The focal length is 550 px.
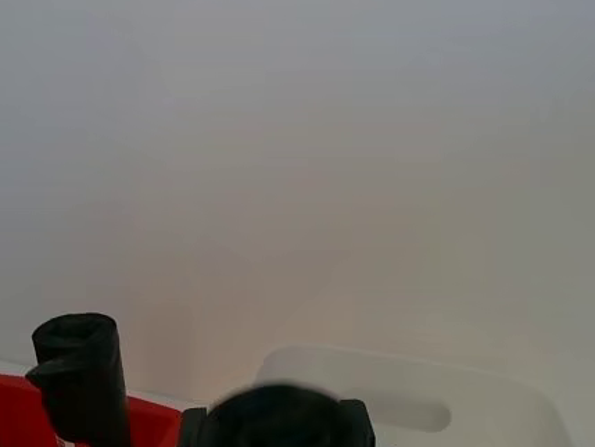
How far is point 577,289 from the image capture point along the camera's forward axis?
39.1 centimetres

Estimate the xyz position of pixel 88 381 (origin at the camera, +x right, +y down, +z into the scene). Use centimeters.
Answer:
(-11.7, 8.8, 29.4)

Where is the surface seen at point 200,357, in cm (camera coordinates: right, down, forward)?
(-8.7, 12.0, 48.0)

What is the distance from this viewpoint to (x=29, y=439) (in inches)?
15.87

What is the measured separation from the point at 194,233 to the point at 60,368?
175 mm

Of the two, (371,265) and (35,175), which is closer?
(371,265)

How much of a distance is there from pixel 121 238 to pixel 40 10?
0.18 meters

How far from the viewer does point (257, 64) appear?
384mm

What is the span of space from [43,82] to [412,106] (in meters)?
0.28

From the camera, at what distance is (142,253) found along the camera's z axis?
455 millimetres

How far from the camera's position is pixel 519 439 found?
1.215 feet

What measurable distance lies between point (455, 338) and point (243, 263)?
0.17 metres

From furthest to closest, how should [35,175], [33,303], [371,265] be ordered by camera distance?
[33,303]
[35,175]
[371,265]

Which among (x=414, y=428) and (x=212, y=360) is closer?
(x=414, y=428)

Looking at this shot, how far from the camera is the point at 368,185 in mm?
397

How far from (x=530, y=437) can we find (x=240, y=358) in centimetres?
23.3

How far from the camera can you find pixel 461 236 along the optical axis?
396 mm

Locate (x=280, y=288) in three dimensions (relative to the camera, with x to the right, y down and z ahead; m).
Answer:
(-0.014, 0.052, 0.439)

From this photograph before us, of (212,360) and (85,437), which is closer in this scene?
(85,437)

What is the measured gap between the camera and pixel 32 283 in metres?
0.49

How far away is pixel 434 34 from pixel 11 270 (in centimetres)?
40.9

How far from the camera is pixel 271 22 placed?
0.37m

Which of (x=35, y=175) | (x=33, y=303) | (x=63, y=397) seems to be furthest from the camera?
(x=33, y=303)
